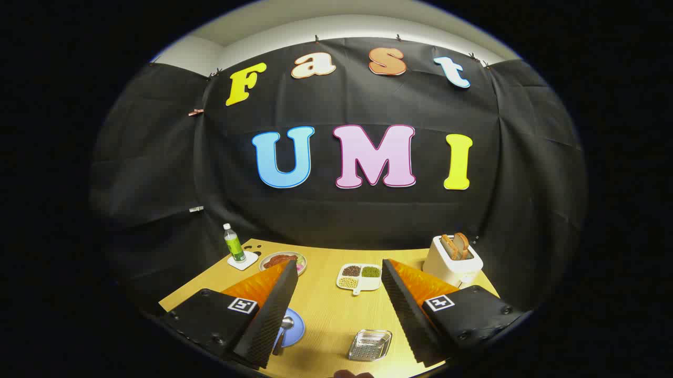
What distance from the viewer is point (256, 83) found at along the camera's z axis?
719mm

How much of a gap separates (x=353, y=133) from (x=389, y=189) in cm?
33.0

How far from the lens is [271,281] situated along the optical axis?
4.12 inches

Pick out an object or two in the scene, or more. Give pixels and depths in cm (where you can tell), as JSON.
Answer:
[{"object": "wire cutlery holder", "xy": [370, 345]}, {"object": "wooden table", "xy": [326, 310], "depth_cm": 41.1}, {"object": "blue plate", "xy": [290, 328]}, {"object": "bottle", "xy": [234, 244], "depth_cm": 63.8}, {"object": "toaster", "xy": [451, 256], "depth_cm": 37.4}]

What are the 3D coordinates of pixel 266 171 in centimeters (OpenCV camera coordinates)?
(-38.4, -14.6, 82.1)

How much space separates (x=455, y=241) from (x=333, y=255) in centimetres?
55.0

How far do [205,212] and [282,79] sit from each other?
1.088 metres

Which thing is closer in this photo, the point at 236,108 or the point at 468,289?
the point at 468,289

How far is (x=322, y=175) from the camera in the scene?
0.784 m

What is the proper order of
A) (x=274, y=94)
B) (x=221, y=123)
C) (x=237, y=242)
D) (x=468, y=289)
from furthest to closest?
(x=221, y=123)
(x=274, y=94)
(x=237, y=242)
(x=468, y=289)

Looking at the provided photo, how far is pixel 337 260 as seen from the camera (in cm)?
73.0

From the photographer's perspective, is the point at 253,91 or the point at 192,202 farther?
the point at 192,202

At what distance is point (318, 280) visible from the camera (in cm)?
57.9

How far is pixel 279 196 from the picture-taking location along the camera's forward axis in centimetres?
84.6

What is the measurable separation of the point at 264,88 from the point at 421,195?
106.4 centimetres

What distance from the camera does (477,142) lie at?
632mm

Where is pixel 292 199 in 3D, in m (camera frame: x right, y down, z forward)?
(-0.242, 0.021, 0.839)

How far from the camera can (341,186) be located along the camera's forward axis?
2.560ft
